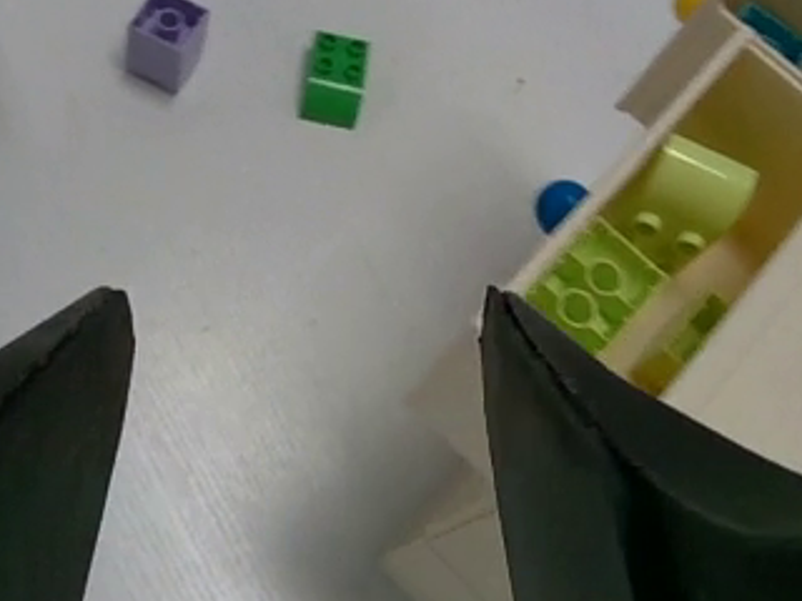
To keep clear of the purple lego near x=171, y=26, which way should the gripper head, left or right, from the camera's view?
=> right
For a person standing opposite the camera and facing it, which side of the purple lego near x=171, y=26 is the smaller green lego near x=337, y=63 on from their point of view, right or left?
=> left
